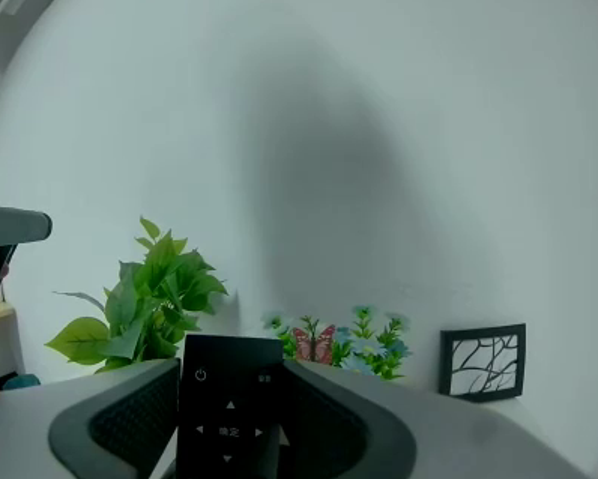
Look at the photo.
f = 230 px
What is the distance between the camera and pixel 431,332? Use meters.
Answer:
0.327m
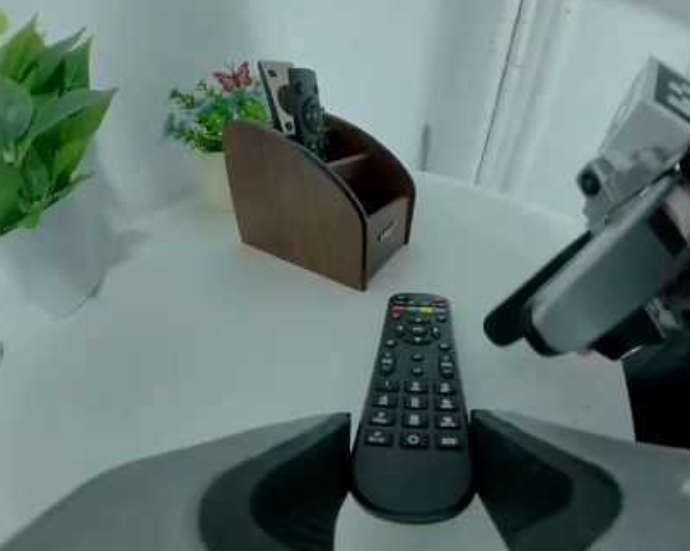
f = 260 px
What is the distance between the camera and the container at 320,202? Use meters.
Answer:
0.193m
